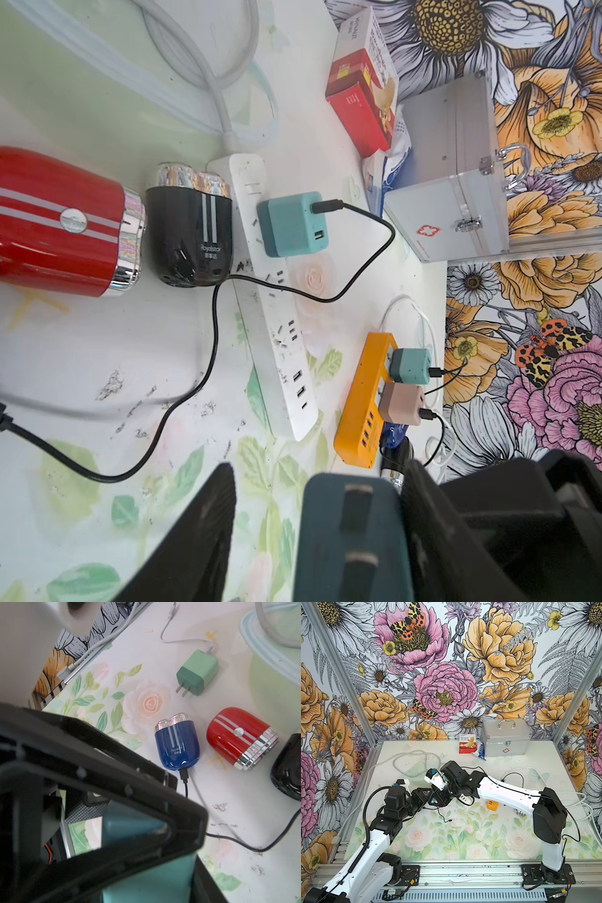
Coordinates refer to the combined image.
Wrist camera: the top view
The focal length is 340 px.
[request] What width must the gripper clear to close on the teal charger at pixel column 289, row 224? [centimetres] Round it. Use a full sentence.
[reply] The width across the teal charger at pixel column 289, row 224 works out to 5 cm.
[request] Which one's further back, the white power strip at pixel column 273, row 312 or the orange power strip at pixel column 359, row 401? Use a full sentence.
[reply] In terms of distance to the camera, between the white power strip at pixel column 273, row 312 and the orange power strip at pixel column 359, row 401 the larger belongs to the orange power strip.
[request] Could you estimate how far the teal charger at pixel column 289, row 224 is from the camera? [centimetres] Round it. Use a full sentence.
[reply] The teal charger at pixel column 289, row 224 appears at a camera distance of 24 cm.
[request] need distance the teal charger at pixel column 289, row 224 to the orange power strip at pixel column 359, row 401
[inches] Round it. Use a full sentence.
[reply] The teal charger at pixel column 289, row 224 and the orange power strip at pixel column 359, row 401 are 10 in apart.
